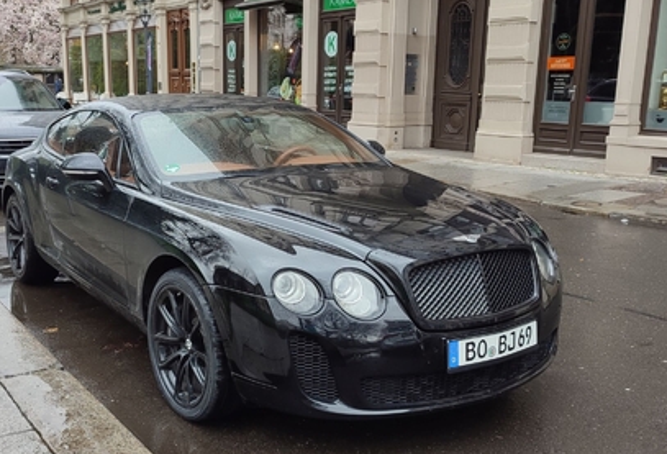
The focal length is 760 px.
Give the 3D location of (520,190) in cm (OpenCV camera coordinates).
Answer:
(277, -53, 1170)

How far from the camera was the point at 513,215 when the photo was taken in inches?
163

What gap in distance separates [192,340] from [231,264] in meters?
0.54

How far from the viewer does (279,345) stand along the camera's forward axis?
3.14 m

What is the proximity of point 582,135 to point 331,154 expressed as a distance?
10246mm

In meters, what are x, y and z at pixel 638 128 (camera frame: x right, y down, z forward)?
(4.96, -1.60, 13.04)

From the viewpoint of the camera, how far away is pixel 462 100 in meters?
16.9

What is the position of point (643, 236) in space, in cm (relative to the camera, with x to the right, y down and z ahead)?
(336, 11, 866)

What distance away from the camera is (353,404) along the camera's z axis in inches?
125

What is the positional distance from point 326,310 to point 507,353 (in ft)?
2.85

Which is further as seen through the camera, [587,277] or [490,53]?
[490,53]

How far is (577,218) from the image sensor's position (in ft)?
32.3

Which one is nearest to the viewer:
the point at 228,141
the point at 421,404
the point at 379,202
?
the point at 421,404

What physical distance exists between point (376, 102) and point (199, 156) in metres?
13.2

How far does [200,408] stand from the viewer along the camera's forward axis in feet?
11.6

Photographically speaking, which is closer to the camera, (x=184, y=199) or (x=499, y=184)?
(x=184, y=199)

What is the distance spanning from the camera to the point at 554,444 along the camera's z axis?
354 cm

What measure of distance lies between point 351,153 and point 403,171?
1.28ft

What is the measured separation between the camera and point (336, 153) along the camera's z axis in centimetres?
495

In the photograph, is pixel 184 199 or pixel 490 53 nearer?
pixel 184 199

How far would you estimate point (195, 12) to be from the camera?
2455 centimetres

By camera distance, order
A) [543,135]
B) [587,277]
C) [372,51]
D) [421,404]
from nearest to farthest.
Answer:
1. [421,404]
2. [587,277]
3. [543,135]
4. [372,51]

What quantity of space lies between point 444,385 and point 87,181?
99.4 inches
